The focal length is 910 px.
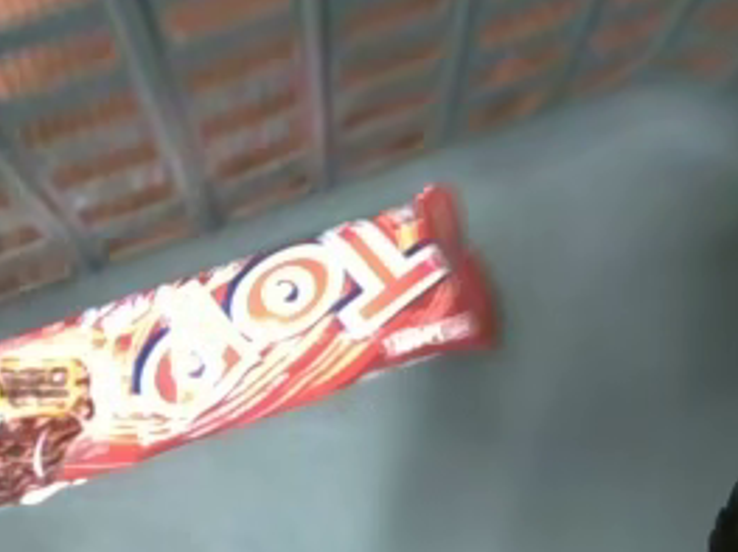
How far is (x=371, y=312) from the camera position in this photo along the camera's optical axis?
0.26 metres

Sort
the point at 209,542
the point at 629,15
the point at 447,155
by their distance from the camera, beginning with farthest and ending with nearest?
the point at 447,155, the point at 209,542, the point at 629,15

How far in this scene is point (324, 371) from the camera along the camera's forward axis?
25.7 cm

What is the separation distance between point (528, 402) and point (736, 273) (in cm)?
7.3

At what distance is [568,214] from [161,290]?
12.3 centimetres

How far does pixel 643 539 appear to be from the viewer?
0.26m

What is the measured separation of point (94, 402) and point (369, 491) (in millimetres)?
79

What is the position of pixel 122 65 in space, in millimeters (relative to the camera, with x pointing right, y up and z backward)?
(-47, 40, -167)

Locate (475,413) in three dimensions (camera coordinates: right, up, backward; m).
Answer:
(0.029, -0.038, -0.265)

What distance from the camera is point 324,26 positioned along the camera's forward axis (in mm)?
181

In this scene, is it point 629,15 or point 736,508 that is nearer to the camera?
point 736,508

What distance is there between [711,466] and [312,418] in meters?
0.11

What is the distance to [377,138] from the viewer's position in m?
0.24

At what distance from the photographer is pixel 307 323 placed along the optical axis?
25.4 cm

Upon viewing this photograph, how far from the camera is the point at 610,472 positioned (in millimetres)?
263

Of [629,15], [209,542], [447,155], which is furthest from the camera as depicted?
[447,155]

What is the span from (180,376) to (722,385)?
15.3 cm

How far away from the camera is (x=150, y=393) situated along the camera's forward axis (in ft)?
0.81

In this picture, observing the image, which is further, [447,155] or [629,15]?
[447,155]

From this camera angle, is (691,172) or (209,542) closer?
(209,542)

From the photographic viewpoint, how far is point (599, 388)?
0.880 ft

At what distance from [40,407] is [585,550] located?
0.15 meters

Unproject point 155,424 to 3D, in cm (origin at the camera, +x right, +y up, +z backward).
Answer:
(-5.8, -4.0, -24.8)
